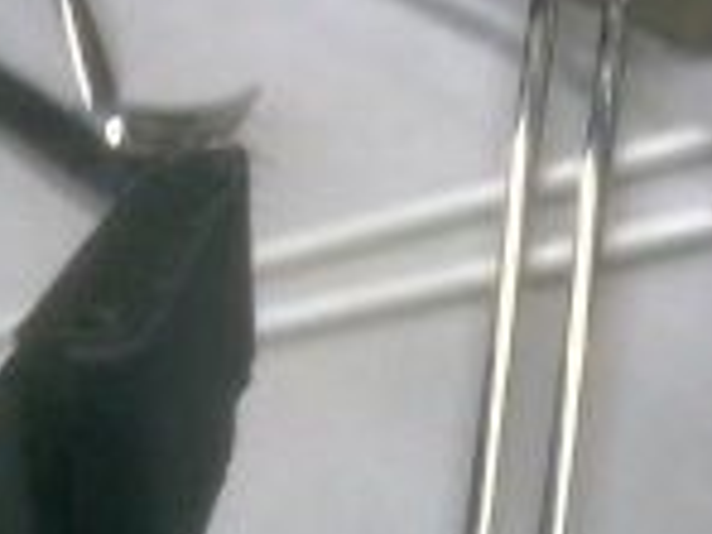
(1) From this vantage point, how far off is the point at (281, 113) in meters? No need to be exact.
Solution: 0.27
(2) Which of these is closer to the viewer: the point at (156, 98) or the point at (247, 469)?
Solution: point at (247, 469)
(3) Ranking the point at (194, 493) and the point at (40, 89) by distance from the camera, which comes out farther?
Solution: point at (40, 89)
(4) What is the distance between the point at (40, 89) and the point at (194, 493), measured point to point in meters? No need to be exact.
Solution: 0.21
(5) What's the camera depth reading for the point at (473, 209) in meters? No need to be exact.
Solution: 0.24
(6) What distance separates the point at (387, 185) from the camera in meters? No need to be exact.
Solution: 0.25
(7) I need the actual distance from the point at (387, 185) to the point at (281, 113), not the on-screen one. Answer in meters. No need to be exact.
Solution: 0.04
